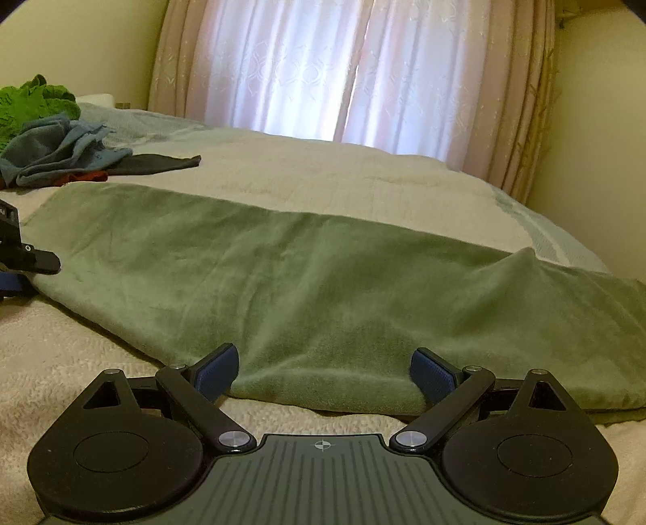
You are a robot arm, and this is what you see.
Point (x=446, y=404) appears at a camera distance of 71 millimetres.
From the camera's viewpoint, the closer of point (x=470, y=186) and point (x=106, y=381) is point (x=106, y=381).
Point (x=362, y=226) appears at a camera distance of 234 millimetres.
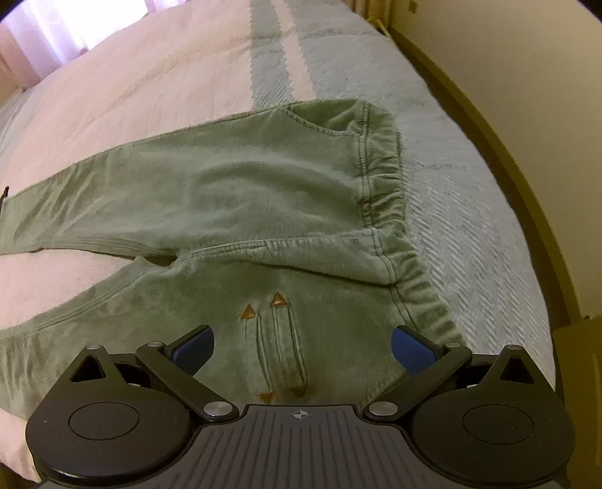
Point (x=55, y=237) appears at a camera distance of 351 millimetres.
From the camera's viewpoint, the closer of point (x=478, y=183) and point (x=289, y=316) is point (x=289, y=316).
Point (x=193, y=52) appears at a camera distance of 468 millimetres.
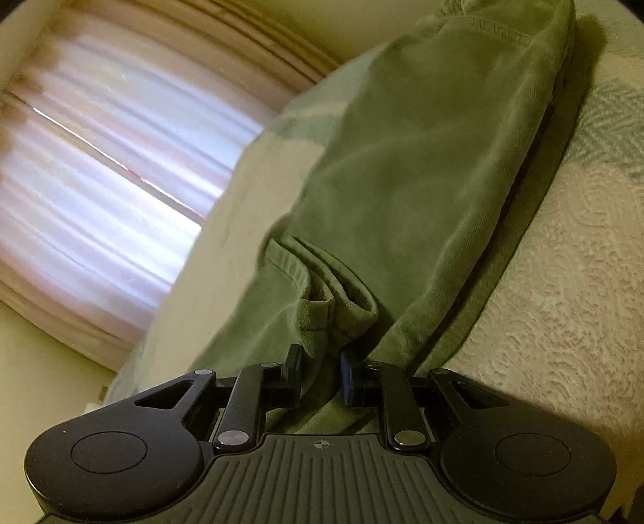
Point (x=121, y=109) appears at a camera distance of 1302 millimetres.
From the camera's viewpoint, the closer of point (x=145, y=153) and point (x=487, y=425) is point (x=487, y=425).
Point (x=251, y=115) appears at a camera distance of 1579 millimetres.
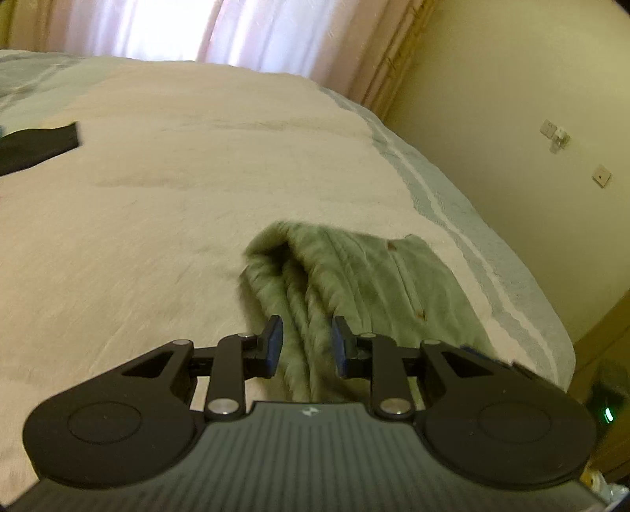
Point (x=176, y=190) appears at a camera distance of 368 millimetres.
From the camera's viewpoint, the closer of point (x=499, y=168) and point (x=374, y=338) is point (x=374, y=338).
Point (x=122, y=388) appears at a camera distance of 60 millimetres.
